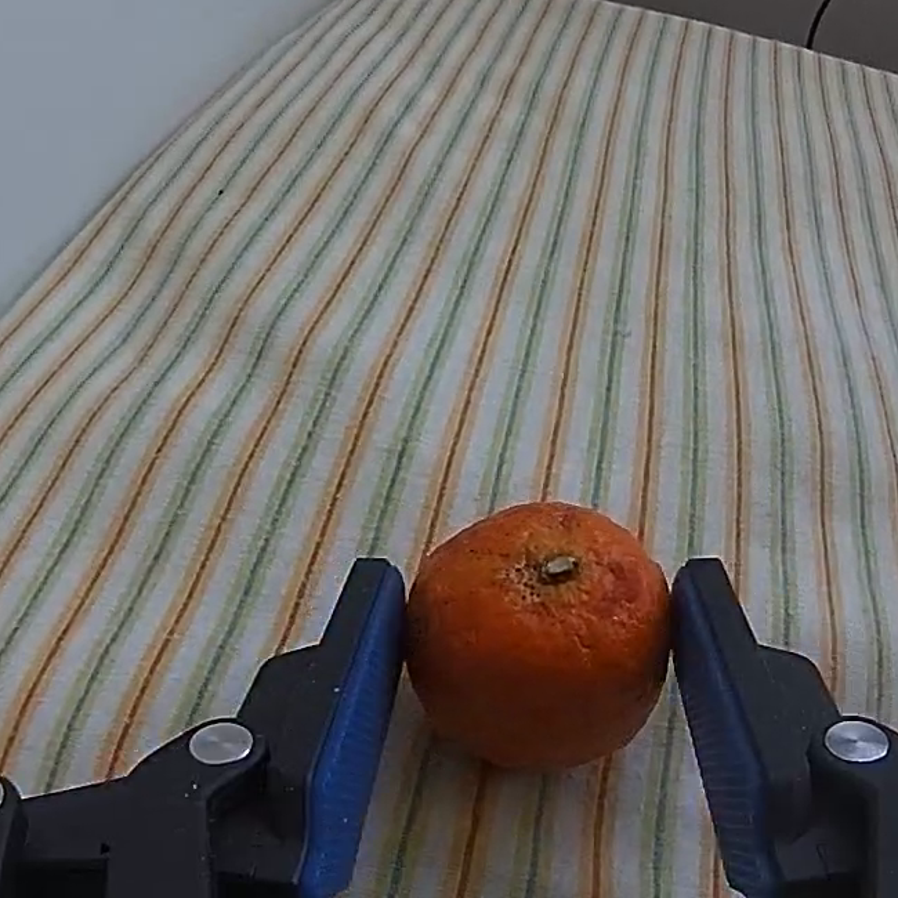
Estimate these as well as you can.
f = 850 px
> If this photo were printed on thin paper, held up to a light and viewed from the back, on which side would the striped cloth near 694,217 be: left or right? Format: JSON
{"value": "left"}
> One statement says the striped cloth near 694,217 is right of the image centre; another says it is left. Which should be accepted, the first or the second? Format: JSON
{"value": "the first"}
